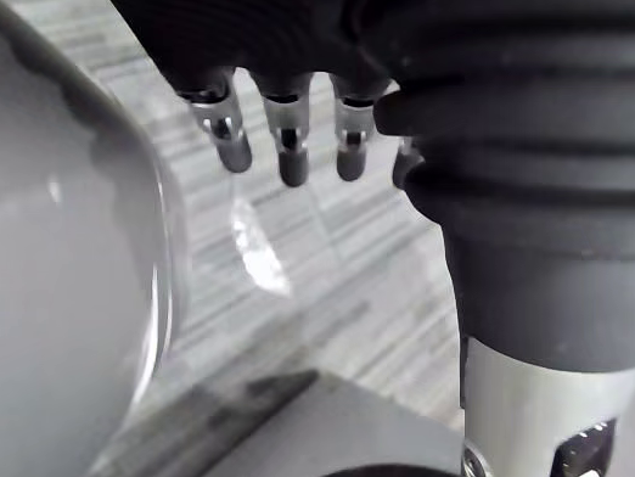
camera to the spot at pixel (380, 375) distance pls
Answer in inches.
I'd estimate 31 in.

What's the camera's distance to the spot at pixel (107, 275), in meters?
0.17 m.

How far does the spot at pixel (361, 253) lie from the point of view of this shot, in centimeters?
I'd say 80 cm.

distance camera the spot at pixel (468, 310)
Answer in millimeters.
That's 75 mm.

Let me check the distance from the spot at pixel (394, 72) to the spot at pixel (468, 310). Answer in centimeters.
Somewhere around 5 cm.

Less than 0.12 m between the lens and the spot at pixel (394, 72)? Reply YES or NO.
YES.

